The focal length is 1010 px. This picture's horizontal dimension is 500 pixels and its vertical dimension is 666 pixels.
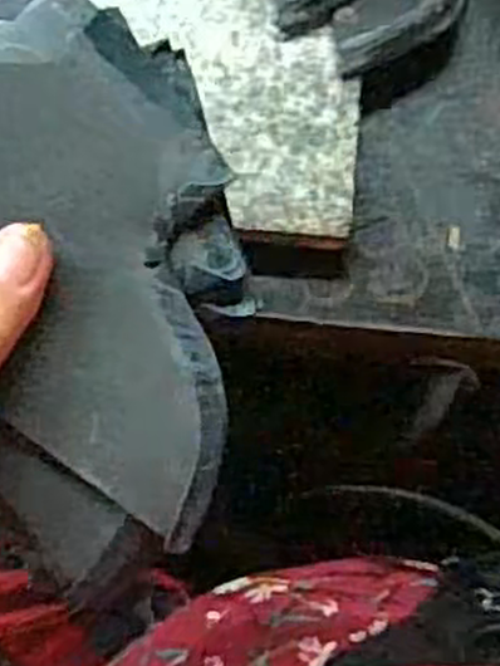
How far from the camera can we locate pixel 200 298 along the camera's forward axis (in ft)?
0.876

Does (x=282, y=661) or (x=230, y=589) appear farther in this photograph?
(x=230, y=589)

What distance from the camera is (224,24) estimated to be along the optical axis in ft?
1.147

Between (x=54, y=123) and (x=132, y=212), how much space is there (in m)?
0.030

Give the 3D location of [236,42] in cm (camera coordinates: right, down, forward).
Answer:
(-0.5, -10.2, 34.9)

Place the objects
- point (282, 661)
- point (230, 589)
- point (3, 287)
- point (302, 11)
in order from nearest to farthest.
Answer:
1. point (3, 287)
2. point (302, 11)
3. point (282, 661)
4. point (230, 589)

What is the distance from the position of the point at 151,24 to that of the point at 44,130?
112mm

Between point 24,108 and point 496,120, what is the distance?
18.9cm

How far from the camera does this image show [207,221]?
264mm

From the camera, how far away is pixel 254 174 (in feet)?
1.130

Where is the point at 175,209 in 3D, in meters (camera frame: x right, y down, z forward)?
(-0.020, -0.032, 0.260)

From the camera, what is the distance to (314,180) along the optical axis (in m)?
0.345

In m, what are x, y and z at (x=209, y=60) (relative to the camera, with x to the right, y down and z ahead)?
(-0.014, -0.096, 0.348)

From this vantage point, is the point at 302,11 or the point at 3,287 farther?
the point at 302,11

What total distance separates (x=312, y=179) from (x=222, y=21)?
0.065 metres

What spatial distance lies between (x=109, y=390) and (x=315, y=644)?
0.184m

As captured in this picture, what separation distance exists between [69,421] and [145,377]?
2.3 centimetres

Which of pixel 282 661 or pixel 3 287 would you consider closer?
pixel 3 287

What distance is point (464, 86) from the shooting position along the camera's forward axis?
1.215 ft

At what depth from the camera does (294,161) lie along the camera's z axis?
0.346 m

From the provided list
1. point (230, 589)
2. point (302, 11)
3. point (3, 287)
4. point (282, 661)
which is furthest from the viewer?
point (230, 589)

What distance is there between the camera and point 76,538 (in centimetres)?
27.6

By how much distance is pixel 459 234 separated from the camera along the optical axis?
36.4 cm
